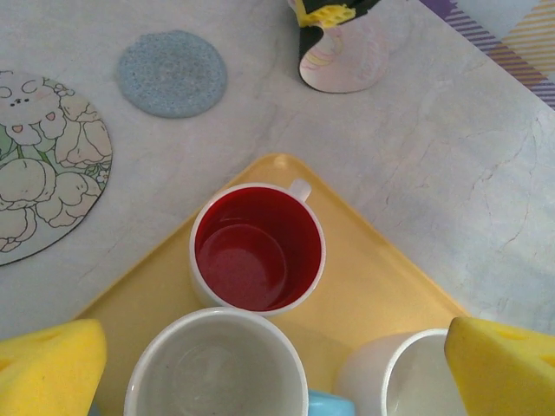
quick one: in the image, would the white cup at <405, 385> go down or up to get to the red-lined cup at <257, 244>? up
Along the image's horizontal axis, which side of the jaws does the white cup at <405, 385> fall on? right
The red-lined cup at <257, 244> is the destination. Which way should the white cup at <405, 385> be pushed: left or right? left
